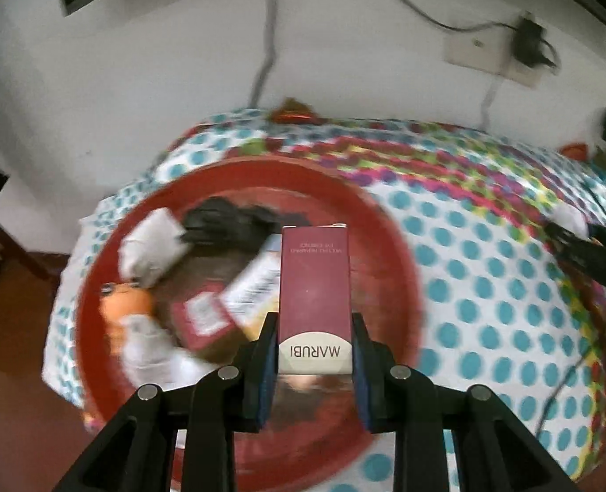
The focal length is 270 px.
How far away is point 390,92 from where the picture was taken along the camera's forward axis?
14.07 inches

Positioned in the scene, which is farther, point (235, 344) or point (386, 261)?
point (386, 261)

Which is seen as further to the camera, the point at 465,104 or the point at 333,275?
the point at 465,104

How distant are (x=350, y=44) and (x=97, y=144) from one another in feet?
1.870

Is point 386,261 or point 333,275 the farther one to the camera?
point 386,261

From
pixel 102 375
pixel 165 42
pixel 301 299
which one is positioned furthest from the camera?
pixel 165 42

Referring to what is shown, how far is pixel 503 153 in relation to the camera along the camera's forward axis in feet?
1.114

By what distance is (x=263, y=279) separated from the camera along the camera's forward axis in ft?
0.595

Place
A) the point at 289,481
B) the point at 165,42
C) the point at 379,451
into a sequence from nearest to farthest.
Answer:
the point at 289,481
the point at 379,451
the point at 165,42

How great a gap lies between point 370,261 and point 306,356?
6.77 inches

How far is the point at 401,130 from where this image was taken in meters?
0.376

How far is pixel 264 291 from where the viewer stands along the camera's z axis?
181 mm

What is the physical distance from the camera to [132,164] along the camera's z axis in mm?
523

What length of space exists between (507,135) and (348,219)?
0.379m

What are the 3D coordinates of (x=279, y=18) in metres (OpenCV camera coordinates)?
(-0.036, -0.314, 0.277)

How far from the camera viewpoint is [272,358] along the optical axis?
0.298ft

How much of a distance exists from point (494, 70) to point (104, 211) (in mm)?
853

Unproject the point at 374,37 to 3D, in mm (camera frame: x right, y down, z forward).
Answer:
(96, -291, 288)

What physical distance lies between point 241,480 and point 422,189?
34.9 centimetres

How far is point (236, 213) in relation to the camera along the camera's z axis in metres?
0.262

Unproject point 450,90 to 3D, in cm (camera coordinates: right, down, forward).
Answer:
(22.8, -24.6, 33.0)

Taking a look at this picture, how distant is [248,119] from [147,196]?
0.193 m

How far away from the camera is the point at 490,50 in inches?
9.72
